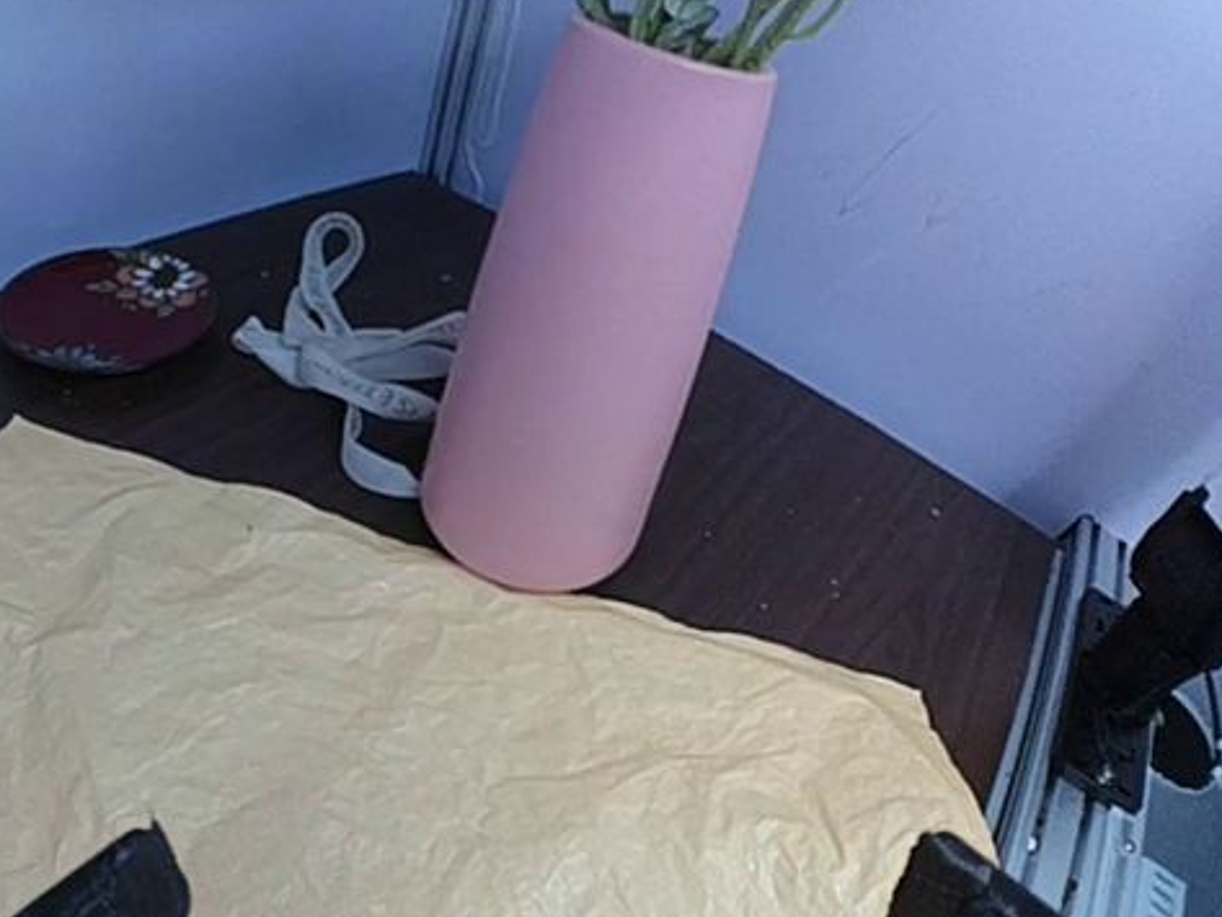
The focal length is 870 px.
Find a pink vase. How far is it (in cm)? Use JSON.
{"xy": [598, 290], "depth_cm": 34.3}
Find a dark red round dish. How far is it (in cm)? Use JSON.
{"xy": [91, 313], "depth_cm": 53.7}
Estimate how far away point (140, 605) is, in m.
0.375
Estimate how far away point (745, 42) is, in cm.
30.5
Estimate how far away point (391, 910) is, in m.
0.295
